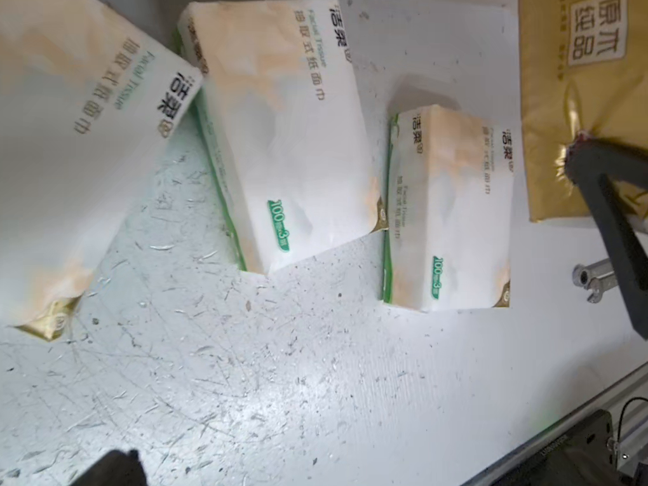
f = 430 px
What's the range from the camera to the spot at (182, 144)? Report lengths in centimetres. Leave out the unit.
25.9
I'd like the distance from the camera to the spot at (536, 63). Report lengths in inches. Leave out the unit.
7.4
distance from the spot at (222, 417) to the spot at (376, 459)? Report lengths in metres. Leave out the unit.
0.129
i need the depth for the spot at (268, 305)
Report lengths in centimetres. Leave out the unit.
28.6
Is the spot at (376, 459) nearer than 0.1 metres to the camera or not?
no
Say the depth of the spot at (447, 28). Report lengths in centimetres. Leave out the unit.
35.4
